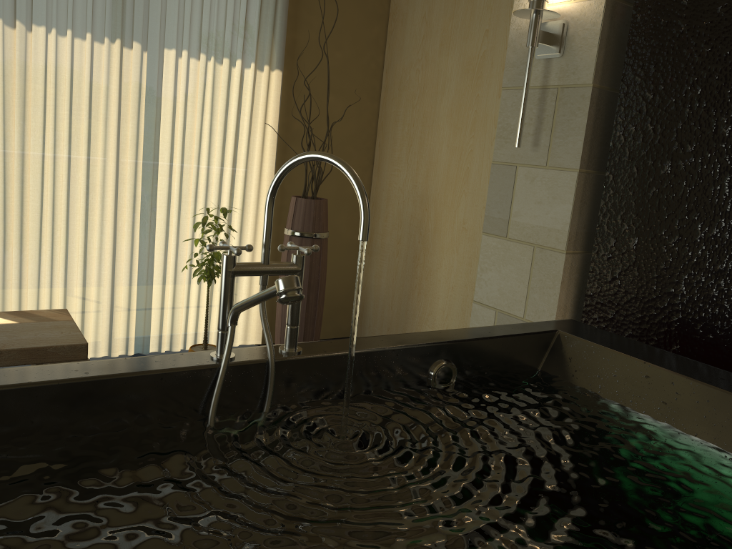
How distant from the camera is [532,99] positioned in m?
2.54

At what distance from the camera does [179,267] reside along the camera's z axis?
11.4 feet

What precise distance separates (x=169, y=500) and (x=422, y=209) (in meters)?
2.80

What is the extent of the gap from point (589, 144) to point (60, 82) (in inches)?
93.8

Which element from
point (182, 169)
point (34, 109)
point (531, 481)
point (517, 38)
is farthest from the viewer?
point (182, 169)

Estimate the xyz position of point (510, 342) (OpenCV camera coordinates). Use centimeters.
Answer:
(41, 22, 180)

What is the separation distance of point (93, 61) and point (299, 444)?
250 centimetres

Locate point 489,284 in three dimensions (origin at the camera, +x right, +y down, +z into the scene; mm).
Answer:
(536, 87, 2754)

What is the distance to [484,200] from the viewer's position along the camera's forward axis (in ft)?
10.6

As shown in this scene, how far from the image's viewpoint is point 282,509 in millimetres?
1031

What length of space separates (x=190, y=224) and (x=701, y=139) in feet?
8.22

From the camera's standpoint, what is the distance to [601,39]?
2.28 metres

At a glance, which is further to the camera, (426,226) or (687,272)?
(426,226)

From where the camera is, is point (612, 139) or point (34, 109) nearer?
point (612, 139)

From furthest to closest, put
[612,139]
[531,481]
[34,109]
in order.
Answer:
1. [34,109]
2. [612,139]
3. [531,481]

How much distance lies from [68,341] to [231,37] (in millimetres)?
1836

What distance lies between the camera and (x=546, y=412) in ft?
5.11

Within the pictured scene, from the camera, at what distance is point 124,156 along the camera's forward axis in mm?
3188

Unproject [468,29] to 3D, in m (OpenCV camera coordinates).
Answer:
(0.54, -1.23, 3.32)

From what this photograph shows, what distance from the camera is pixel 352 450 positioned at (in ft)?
4.15

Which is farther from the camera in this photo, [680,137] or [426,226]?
[426,226]

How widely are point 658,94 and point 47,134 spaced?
2.63 m

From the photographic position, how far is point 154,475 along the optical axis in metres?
1.09
